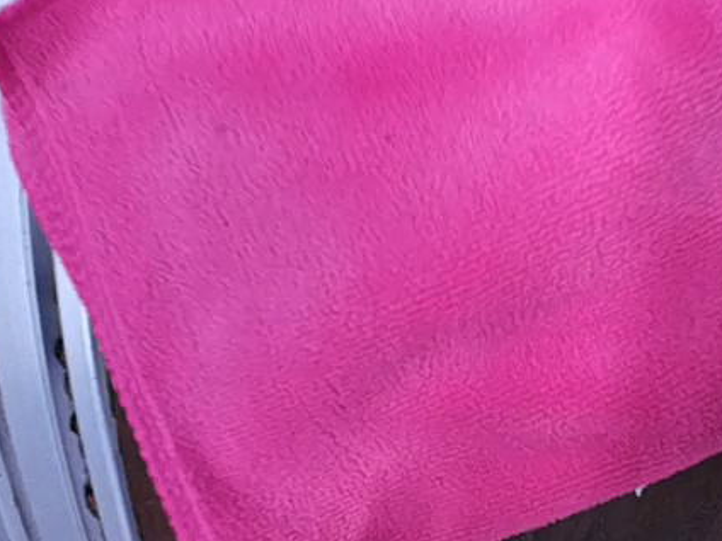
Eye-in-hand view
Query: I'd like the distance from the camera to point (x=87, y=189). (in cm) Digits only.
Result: 11.2
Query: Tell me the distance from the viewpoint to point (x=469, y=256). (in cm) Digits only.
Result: 9.2
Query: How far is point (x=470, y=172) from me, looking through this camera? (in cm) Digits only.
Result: 9.0
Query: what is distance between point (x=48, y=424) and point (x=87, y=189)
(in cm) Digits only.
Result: 6.7
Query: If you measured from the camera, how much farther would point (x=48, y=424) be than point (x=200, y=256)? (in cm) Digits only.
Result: 2.7
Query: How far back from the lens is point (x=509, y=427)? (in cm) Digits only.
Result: 9.9
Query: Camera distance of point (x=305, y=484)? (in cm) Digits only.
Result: 11.1
